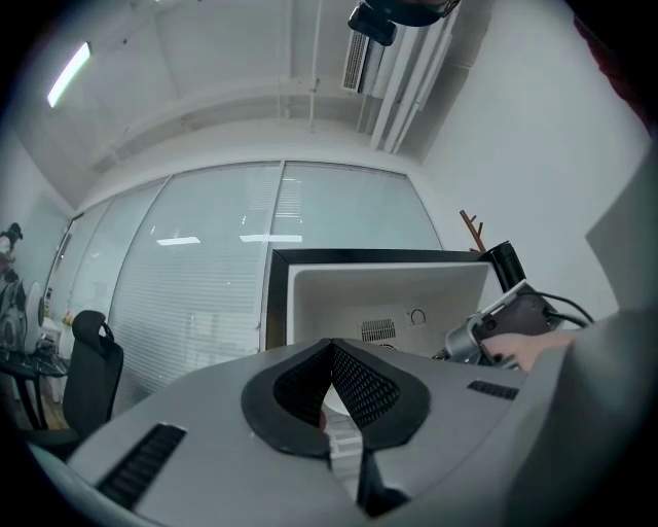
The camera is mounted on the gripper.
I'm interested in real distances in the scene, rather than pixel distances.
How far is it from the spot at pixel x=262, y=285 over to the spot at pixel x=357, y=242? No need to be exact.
0.51 m.

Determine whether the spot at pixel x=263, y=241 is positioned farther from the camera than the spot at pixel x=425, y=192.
No.

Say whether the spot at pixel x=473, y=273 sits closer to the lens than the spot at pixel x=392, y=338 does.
Yes.

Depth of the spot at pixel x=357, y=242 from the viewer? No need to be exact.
0.81 m.

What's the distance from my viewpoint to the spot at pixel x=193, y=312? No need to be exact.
0.55 m.

